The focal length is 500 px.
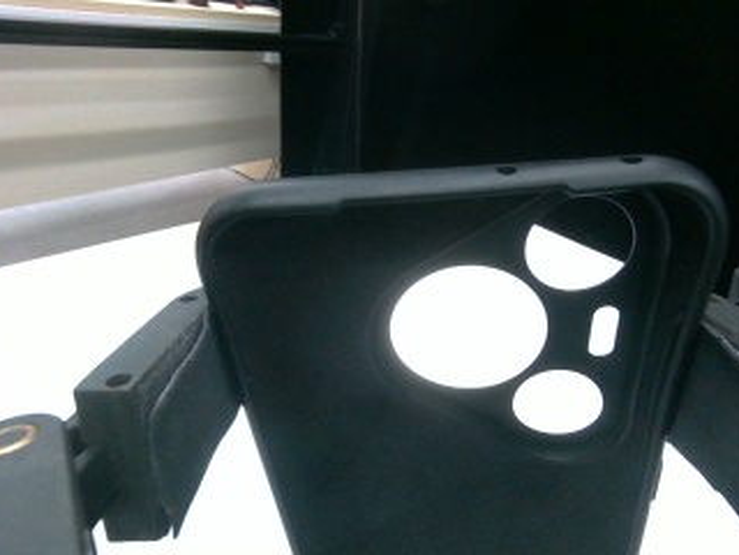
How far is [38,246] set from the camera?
5.363 ft

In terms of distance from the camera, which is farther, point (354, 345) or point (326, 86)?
point (326, 86)

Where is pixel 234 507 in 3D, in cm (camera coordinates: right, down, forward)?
(-6.3, 10.7, 23.5)

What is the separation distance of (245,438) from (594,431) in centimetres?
22.0

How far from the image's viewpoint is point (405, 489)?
0.092 m

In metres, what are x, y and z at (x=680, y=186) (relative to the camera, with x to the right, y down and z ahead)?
(0.044, -0.013, 0.069)

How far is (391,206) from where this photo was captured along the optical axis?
74 mm

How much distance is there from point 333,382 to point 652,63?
3.777 feet

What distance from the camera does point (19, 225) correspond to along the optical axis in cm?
172.2

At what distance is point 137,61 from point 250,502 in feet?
4.808

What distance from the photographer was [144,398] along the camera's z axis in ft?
0.211

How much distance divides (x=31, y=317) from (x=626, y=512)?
0.360 meters

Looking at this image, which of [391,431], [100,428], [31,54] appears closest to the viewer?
[100,428]

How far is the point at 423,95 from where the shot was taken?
137.0 centimetres

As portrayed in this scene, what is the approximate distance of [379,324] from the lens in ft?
0.263

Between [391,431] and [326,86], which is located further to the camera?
[326,86]

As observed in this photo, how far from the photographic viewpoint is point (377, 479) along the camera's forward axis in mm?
92
